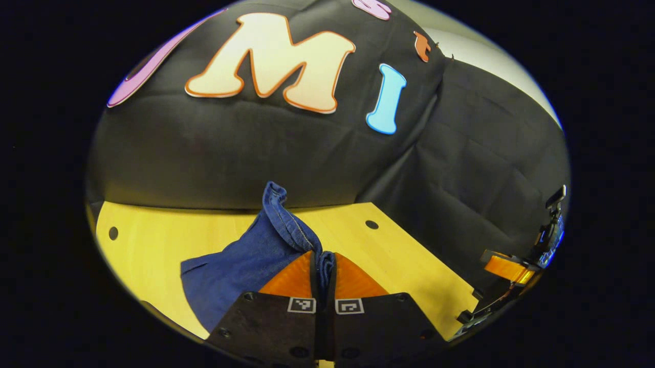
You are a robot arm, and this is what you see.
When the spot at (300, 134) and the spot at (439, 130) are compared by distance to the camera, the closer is the spot at (300, 134).
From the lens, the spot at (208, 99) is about 20 centimetres away.
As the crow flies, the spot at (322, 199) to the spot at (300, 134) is 27 centimetres.
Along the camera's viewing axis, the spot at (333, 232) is 48 centimetres out.
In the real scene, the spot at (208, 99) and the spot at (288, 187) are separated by 33 centimetres, point to point.
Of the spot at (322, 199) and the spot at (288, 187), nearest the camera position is the spot at (288, 187).
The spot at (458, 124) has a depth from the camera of 52 centimetres.
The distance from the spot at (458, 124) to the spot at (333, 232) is 77 centimetres.
